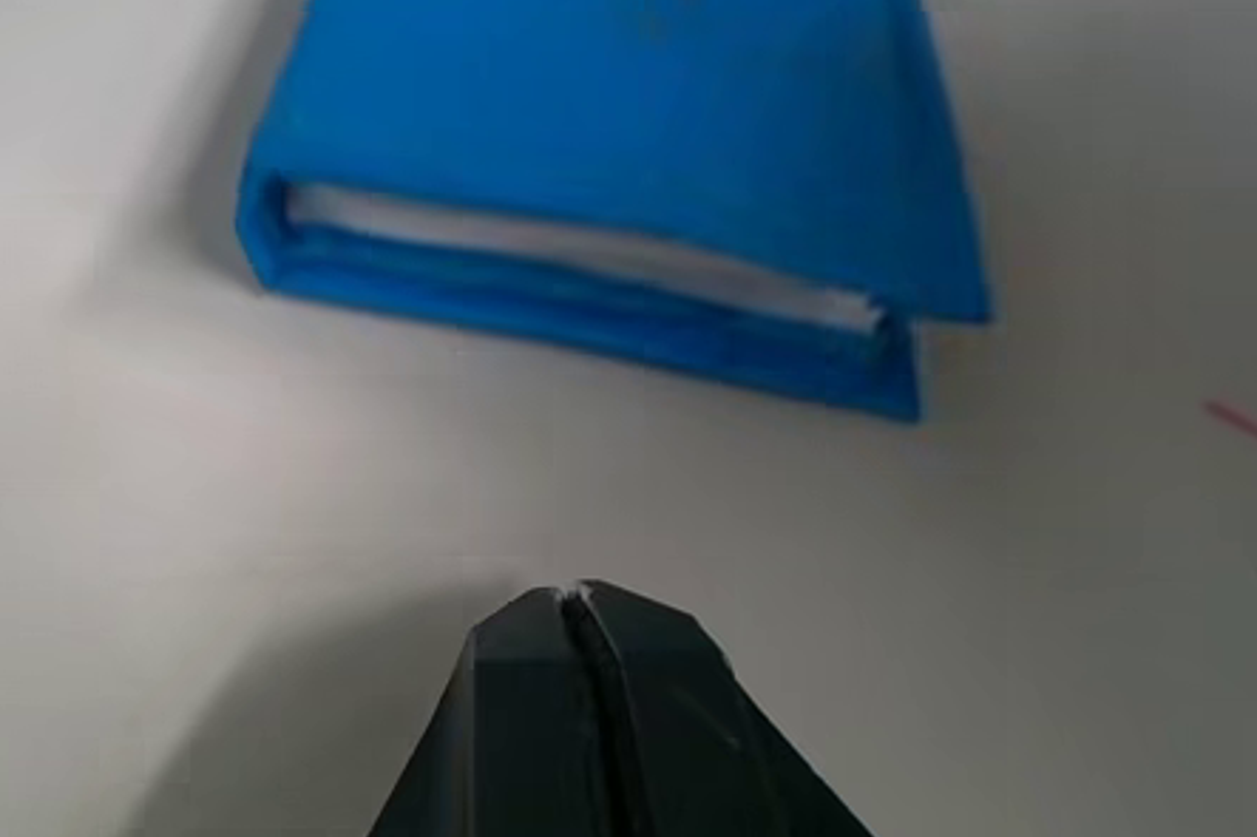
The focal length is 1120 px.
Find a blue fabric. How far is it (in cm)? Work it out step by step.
Location: (637, 29)
Opposite edges: (311, 5), (950, 136)
Apparent size = sqrt((950 - 311)^2 + (136 - 5)^2) = 652 px
Physical size: about 8.2 cm
Depth = focal length * physical size / apparent size = 1120 * 8.2 / 652 = 14.1 cm
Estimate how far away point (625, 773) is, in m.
0.067
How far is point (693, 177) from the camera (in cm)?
12.4
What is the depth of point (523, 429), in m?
0.126
